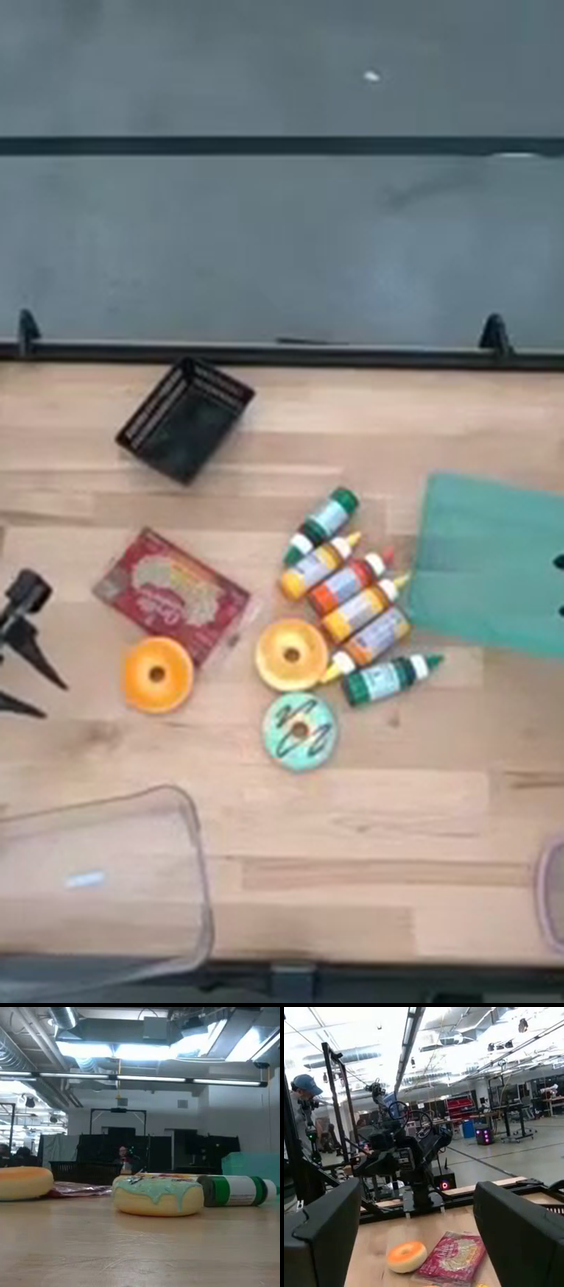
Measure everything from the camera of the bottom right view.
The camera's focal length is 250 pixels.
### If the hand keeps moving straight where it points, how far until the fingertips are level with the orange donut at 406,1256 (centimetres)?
29.1 centimetres

